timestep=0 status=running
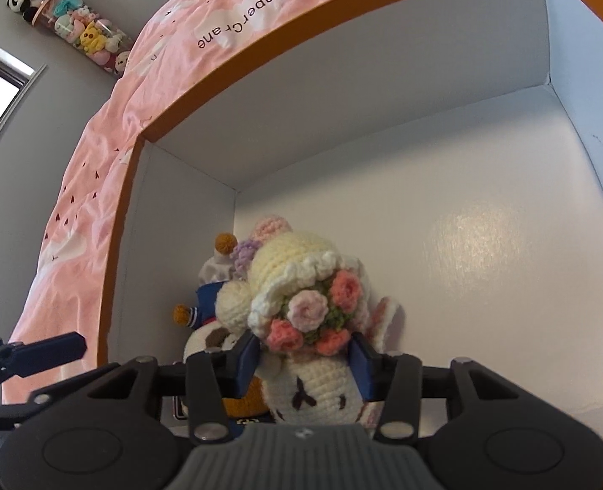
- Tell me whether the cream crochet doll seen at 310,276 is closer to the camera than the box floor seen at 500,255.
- yes
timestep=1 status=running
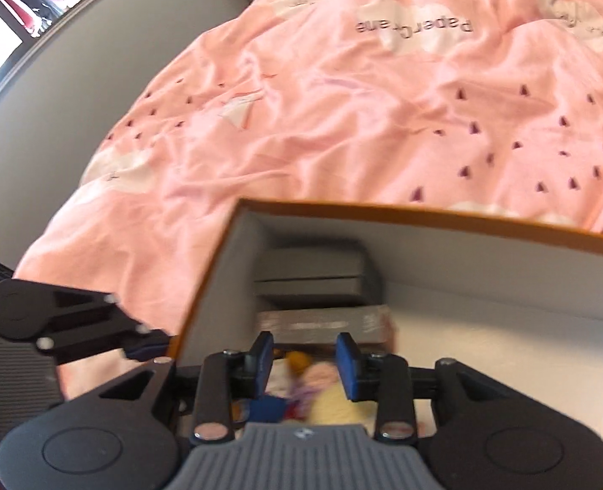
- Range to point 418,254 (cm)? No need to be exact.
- about 18 centimeters
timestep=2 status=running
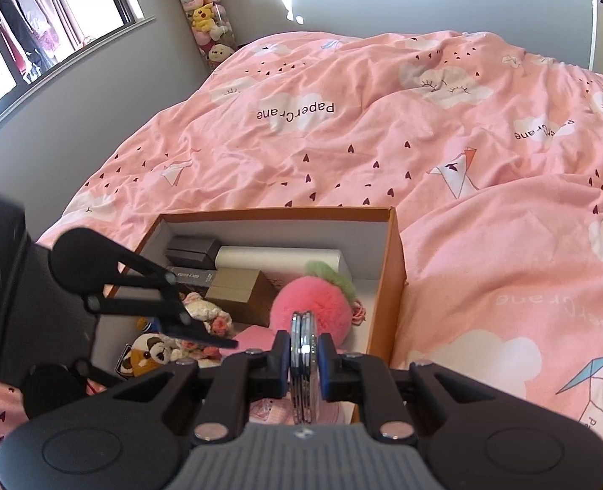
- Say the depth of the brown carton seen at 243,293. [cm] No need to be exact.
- about 33 centimeters
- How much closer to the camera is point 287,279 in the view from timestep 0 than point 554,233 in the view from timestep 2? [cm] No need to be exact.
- 17 centimeters
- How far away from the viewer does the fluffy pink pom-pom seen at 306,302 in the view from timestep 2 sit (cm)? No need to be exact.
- about 29 centimeters
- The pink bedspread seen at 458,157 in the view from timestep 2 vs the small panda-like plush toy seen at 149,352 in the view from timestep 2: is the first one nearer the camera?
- no
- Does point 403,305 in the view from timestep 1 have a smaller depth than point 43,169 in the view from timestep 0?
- yes
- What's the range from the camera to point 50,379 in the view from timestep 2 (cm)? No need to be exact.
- about 13 centimeters
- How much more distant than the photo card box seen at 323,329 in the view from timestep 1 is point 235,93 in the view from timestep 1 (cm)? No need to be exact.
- about 24 centimeters
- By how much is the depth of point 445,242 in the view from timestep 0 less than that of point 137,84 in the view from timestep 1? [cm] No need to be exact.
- 108 centimeters
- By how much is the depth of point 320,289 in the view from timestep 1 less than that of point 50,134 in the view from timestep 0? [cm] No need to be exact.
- 103 centimeters
